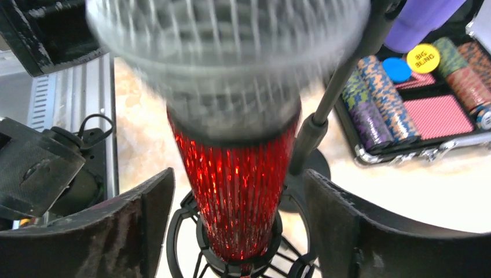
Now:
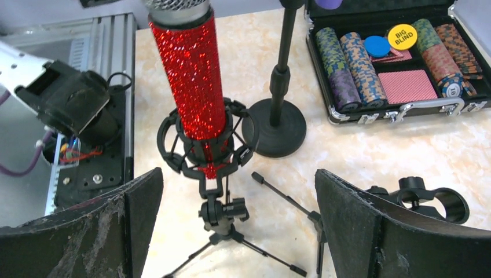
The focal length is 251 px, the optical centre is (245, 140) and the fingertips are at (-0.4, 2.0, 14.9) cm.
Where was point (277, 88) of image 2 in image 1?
[309, 142]
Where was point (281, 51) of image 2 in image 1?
[325, 102]
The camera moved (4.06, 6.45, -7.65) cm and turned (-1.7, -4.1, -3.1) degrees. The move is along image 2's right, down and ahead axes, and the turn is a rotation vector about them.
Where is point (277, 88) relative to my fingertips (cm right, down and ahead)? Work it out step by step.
Same point in image 1: (309, 142)
Lens distortion: small
With the camera's turn undone = (309, 142) rotated by (1.7, 4.1, 3.1) degrees = (329, 139)
Shift in x = 329 - 277 = 52 px
Pixels from centre = 329 - 245 = 84 px
Depth = (focal length * move right - pixels from centre * move ahead) / shift = (251 * 4.06 - 84 * (-7.65)) / 52 = (1019.06 - (-642.6)) / 52 = 1661.66 / 52 = 32.0 cm
Right of the camera = (x - centre x) * depth / focal length = (277 - 245) * 32.0 / 251 = 4.1 cm
Down from the camera = (y - centre y) * depth / focal length = (88 - 140) * 32.0 / 251 = -6.6 cm
Offset = (right, down, depth) - fingertips = (4.1, -6.6, 32.0) - (-0.4, 2.0, 14.9) = (4.5, -8.6, 17.1) cm
If I closed now, would that point be between the fingertips? no
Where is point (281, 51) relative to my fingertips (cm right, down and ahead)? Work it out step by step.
Same point in image 1: (325, 102)
Lens distortion: small
With the camera's turn undone = (325, 102) rotated by (1.7, 4.1, 3.1) degrees = (348, 98)
Shift in x = 348 - 281 = 67 px
Pixels from centre = 348 - 245 = 103 px
Depth = (focal length * move right - pixels from centre * move ahead) / shift = (251 * 4.06 - 103 * (-7.65)) / 67 = (1019.06 - (-787.95)) / 67 = 1807.01 / 67 = 27.0 cm
Right of the camera = (x - centre x) * depth / focal length = (281 - 245) * 27.0 / 251 = 3.9 cm
Down from the camera = (y - centre y) * depth / focal length = (51 - 140) * 27.0 / 251 = -9.6 cm
Offset = (right, down, depth) - fingertips = (3.9, -9.6, 27.0) - (-0.4, 2.0, 14.9) = (4.3, -11.6, 12.1) cm
If I closed now, would that point be between the fingertips? no
